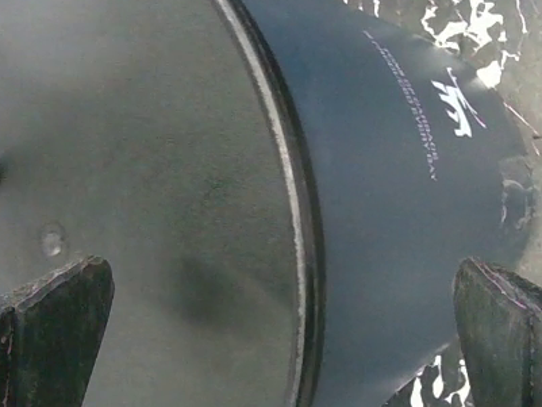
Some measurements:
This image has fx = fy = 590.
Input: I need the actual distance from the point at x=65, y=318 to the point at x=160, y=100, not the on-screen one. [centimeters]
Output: 7.2 cm
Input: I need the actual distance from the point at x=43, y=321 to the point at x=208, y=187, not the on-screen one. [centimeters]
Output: 6.1 cm
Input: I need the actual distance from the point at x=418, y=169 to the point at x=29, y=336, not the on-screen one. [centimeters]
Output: 12.9 cm
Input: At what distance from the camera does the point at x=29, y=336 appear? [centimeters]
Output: 10.8 cm
